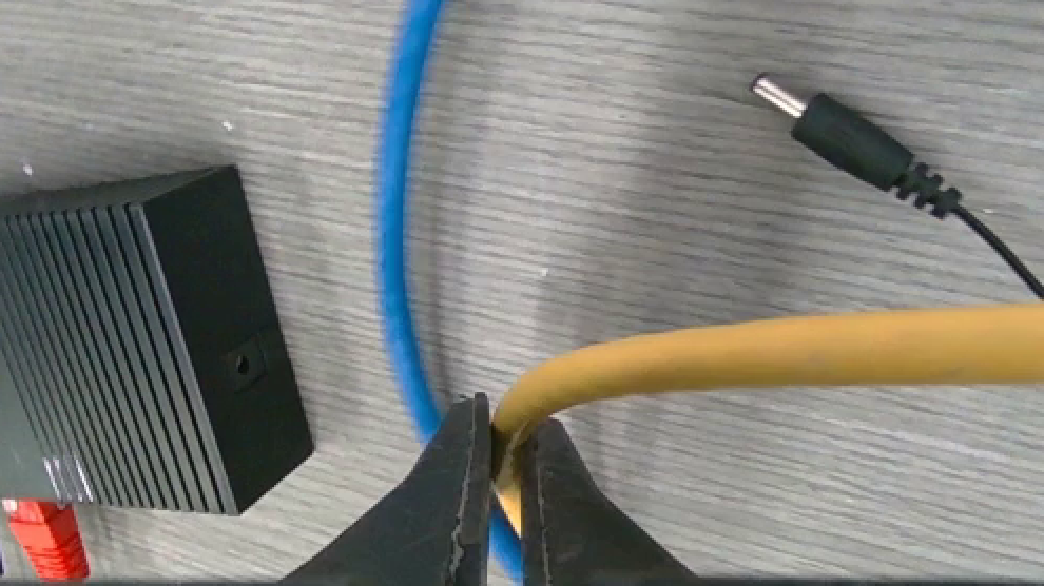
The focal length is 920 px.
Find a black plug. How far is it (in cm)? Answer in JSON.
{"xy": [846, 140], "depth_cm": 13.7}
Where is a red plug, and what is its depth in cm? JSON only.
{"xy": [45, 525], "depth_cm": 22.1}
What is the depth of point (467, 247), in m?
0.174
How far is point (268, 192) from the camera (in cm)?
18.4
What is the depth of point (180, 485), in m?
0.184
